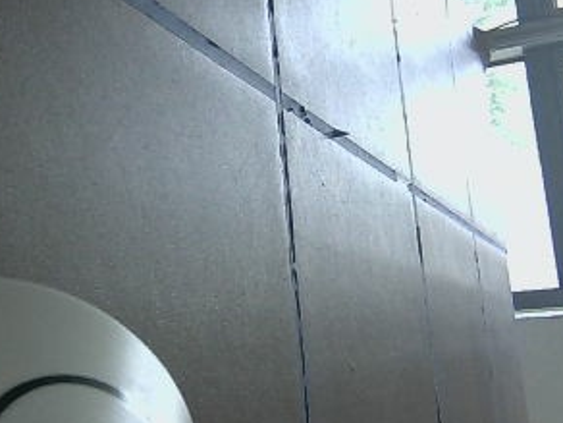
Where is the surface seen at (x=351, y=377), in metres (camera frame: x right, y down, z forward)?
(0.046, 0.111, 0.614)

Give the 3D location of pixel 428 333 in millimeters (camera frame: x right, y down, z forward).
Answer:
(138, 115, 880)

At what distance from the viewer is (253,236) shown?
0.475 m

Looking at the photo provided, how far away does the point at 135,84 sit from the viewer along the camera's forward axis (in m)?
0.367

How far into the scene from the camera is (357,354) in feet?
2.090

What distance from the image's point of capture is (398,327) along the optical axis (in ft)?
2.499

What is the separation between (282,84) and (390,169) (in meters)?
0.286

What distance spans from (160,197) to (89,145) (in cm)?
5.8

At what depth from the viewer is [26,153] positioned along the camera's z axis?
288 mm

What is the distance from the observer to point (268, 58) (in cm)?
53.5

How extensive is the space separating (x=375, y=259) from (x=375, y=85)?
0.555 feet

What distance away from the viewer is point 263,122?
0.510m

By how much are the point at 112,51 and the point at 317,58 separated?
0.296 metres

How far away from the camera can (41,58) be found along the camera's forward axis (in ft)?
0.993

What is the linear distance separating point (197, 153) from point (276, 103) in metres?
0.130

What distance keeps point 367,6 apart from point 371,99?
93 millimetres

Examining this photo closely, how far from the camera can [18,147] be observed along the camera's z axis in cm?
28.3

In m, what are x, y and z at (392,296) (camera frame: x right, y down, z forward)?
(0.089, 0.069, 0.754)
